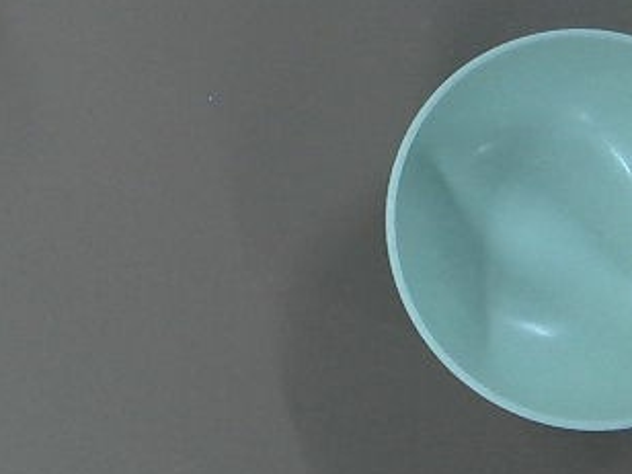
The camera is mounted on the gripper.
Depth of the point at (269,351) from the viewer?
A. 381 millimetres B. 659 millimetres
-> A.
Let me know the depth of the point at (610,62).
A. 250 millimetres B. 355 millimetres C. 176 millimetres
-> B.
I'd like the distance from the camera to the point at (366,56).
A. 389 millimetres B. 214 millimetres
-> A.
